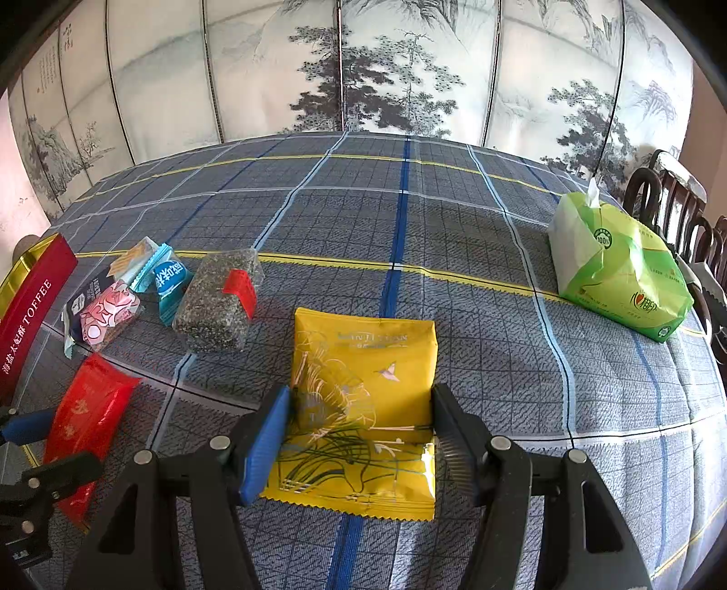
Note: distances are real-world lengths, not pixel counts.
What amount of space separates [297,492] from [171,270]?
150 mm

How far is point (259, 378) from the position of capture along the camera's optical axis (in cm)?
13.0

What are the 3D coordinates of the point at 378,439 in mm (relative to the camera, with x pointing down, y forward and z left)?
(48, 100, -8)

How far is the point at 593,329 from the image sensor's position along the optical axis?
5.72 inches

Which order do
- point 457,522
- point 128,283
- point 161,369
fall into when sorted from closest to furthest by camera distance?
point 457,522
point 161,369
point 128,283

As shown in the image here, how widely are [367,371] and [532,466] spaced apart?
0.073 meters

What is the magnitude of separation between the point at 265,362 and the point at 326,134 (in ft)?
1.405

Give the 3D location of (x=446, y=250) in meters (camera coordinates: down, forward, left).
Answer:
(-0.046, 0.193, -0.064)

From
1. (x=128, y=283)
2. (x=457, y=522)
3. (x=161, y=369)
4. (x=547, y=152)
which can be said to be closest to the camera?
(x=457, y=522)

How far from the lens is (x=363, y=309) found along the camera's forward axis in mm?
158

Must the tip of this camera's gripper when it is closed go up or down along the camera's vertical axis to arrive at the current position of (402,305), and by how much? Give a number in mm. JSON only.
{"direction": "up", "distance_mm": 41}

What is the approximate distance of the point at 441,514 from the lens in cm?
8.7

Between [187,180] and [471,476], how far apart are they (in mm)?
441

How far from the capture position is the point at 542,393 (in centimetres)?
11.9

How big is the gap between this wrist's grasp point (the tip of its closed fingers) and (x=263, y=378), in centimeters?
4.8

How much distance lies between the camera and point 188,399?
0.121m

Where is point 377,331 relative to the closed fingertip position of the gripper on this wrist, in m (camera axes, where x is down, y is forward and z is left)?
(-0.028, 0.002, -0.008)

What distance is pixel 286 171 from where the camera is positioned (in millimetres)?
297

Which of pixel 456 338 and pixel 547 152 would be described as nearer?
pixel 456 338

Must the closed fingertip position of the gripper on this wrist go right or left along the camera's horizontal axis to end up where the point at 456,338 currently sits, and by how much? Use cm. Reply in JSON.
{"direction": "right", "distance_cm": 5.2}

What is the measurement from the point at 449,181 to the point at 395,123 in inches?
26.52

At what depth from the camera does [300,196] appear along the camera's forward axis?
0.816ft

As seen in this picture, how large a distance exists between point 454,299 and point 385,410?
3.47 inches

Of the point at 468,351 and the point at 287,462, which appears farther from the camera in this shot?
the point at 468,351

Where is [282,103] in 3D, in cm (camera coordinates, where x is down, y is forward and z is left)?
(-71.2, 71.8, 25.3)

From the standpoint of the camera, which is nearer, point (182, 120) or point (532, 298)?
point (532, 298)

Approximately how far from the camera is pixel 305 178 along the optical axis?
0.278m
